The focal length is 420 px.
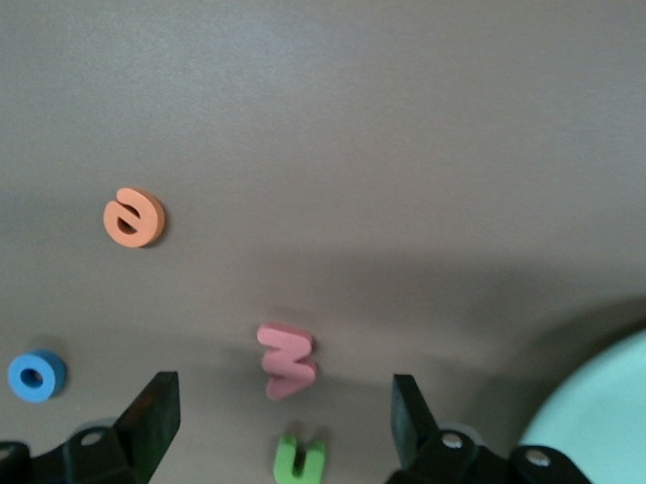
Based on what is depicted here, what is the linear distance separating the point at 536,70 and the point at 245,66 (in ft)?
0.40

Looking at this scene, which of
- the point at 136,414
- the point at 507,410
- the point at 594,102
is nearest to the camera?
the point at 136,414

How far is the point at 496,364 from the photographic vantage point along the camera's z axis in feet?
0.64

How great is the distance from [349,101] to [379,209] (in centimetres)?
4.9

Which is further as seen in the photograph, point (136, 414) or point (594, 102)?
point (594, 102)

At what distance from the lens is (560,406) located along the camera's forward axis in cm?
17.4

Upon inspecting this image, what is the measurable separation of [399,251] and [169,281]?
0.11 meters

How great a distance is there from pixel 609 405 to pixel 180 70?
242mm

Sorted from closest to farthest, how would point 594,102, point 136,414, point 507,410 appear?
point 136,414
point 594,102
point 507,410

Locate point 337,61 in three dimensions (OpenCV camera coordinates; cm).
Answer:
(0.6, -7.7, 17.9)

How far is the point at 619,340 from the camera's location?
0.19 meters

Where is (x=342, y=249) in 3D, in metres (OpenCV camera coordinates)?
(0.009, 0.003, 0.192)

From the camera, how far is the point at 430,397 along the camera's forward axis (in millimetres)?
200

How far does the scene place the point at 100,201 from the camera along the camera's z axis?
19.5 cm

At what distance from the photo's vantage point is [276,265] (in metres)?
0.20

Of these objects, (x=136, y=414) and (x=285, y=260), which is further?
(x=285, y=260)

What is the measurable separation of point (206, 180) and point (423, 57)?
0.11m

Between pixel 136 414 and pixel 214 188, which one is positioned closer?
pixel 136 414

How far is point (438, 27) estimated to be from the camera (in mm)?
175

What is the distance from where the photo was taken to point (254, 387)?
20.5 cm

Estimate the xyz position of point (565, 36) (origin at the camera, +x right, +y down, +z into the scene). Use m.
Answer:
(0.100, -0.085, 0.172)

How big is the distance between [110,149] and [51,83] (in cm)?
4.0

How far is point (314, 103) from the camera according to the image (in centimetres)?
18.2
